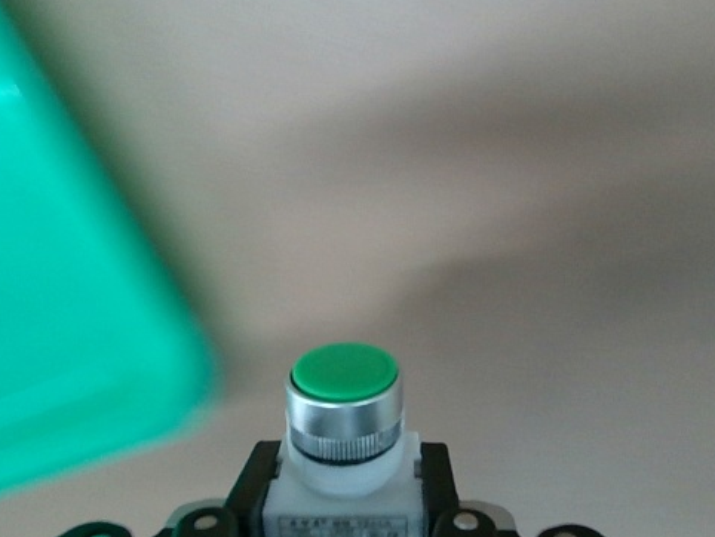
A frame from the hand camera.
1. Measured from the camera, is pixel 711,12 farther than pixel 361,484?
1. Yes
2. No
1
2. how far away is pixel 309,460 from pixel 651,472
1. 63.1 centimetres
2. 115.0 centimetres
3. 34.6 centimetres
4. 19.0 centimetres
4
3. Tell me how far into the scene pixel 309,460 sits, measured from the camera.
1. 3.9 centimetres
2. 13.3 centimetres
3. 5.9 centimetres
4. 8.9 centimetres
2
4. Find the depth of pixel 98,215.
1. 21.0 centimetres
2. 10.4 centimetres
1
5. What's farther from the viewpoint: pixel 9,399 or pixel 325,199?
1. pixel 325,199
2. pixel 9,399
2
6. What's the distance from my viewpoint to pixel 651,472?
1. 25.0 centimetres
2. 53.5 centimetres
1
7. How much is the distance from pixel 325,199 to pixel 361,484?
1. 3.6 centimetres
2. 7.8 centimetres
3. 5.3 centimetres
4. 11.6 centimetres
4
